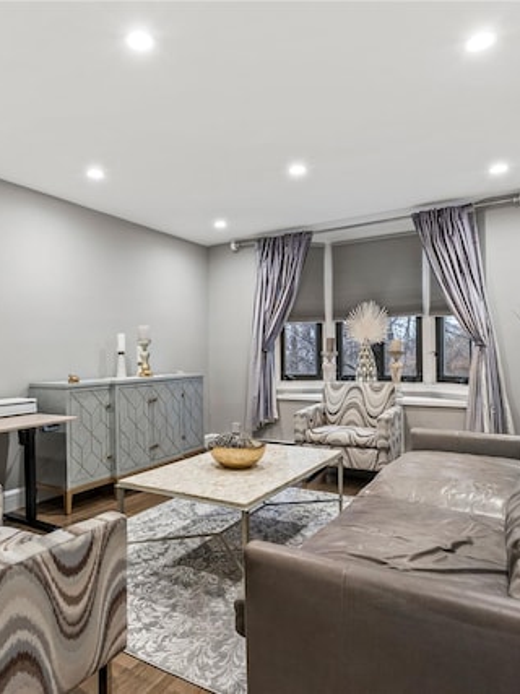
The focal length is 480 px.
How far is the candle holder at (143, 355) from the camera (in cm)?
472.3
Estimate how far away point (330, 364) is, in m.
5.234
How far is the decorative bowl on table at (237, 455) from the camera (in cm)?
281.6
